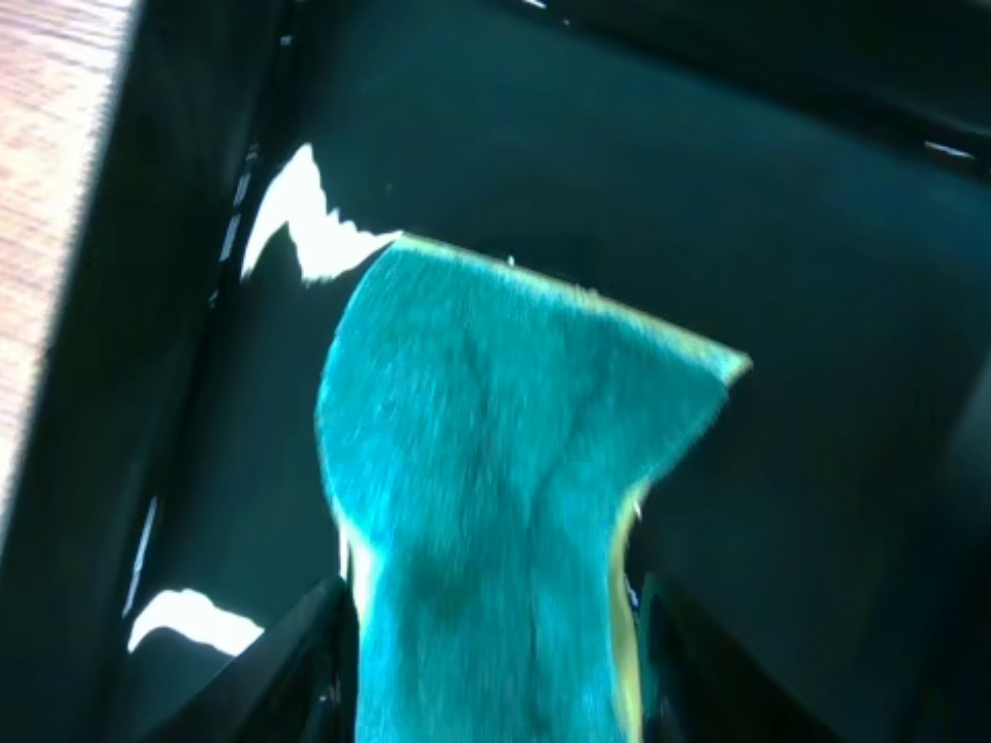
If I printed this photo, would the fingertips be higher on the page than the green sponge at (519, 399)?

no

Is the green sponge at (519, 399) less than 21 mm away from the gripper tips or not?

no

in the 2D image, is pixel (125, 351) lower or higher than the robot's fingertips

higher

